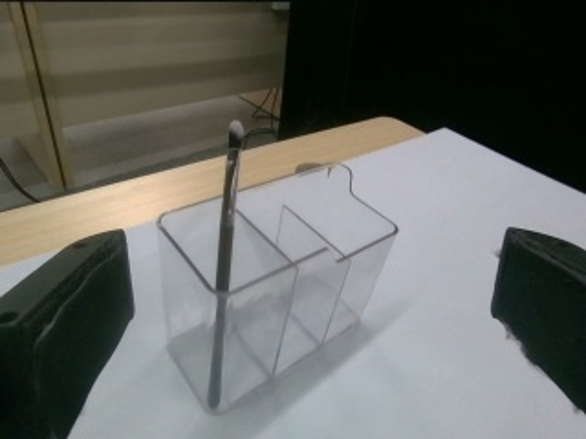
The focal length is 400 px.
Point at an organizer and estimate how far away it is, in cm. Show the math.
Pixel: (312, 236)
Edges: (167, 330), (361, 201)
Apparent size = √((361 − 167)² + (330 − 201)²) = 233 px
Real size ≈ 14.0 cm
Distance from the camera = focal length × real size ÷ apparent size = 400 × 14.0 ÷ 233 = 24.0 cm
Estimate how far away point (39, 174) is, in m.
1.476
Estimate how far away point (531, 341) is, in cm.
8.2
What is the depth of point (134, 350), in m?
0.244
